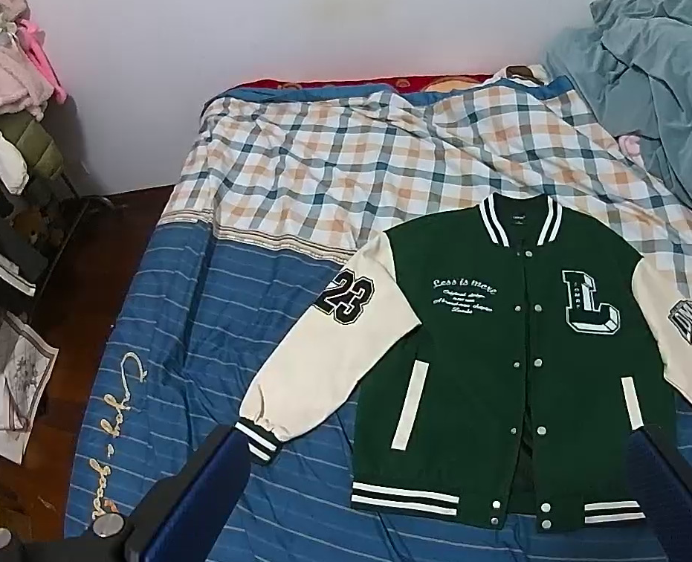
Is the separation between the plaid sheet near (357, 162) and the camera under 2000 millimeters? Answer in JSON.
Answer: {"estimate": true}
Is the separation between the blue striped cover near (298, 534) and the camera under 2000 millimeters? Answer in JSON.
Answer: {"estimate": true}
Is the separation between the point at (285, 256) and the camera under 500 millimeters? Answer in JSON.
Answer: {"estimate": false}
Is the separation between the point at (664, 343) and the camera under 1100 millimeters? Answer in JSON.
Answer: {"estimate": true}
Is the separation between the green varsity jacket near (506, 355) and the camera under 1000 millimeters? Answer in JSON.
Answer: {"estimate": true}
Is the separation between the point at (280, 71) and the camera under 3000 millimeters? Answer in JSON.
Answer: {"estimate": true}
